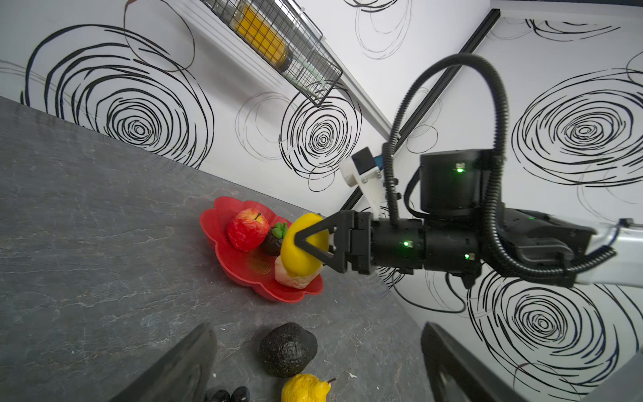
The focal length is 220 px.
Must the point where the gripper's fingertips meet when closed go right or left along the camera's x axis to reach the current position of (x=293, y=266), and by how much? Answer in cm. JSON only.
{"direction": "left", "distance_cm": 3.4}

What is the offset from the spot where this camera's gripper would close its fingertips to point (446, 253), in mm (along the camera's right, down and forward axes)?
(134, -3, 142)

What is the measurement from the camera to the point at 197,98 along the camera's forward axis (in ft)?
1.780

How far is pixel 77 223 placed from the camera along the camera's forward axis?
0.923 ft

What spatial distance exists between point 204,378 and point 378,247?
208mm

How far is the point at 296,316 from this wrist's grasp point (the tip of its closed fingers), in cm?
33.3

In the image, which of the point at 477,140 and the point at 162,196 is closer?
the point at 162,196

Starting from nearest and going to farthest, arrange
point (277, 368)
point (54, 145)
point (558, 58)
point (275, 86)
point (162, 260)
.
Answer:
point (277, 368)
point (162, 260)
point (54, 145)
point (275, 86)
point (558, 58)

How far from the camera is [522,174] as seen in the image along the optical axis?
669mm

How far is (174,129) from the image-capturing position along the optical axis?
0.550 m

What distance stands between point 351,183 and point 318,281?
8.62 inches

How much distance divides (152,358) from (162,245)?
0.513 ft

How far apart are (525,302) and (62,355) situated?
0.872 metres

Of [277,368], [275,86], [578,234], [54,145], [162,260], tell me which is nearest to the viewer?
[578,234]

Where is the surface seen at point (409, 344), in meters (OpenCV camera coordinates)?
(0.229, 0.331, 0.569)

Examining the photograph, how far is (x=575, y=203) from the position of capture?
585 millimetres

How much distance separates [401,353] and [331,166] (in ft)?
1.953

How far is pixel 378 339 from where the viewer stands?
0.499m

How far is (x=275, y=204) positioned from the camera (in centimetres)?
71.1

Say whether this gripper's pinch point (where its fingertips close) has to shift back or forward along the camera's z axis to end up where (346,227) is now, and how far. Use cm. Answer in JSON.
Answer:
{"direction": "forward", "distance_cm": 15.9}

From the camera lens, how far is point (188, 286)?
310 millimetres

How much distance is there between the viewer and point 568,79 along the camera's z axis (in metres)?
0.648

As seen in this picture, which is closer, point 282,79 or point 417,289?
point 282,79

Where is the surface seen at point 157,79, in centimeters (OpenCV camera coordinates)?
(-35.3, -25.3, 48.8)

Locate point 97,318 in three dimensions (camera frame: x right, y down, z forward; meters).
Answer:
(-0.220, 0.106, 0.222)

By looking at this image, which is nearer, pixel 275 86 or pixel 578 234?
pixel 578 234

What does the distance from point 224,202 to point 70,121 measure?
13.61 inches
